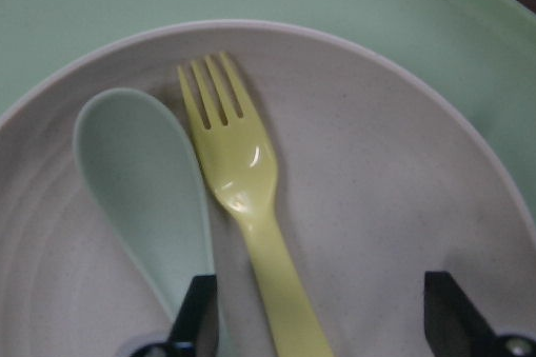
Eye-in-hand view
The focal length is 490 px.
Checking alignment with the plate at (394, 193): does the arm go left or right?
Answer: Right
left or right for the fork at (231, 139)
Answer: Left
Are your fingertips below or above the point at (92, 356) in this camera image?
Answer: Above
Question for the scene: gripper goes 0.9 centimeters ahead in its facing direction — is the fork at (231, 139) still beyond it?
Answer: Yes
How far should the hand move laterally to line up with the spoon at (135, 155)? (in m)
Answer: 0.065 meters to the left
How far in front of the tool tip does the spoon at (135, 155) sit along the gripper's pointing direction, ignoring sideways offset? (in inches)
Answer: 0.8 inches
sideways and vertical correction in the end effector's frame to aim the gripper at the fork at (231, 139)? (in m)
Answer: 0.031 meters to the left / 0.049 meters up
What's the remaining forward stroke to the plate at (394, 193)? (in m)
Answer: 0.022 meters
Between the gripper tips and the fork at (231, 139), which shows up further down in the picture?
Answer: The gripper tips
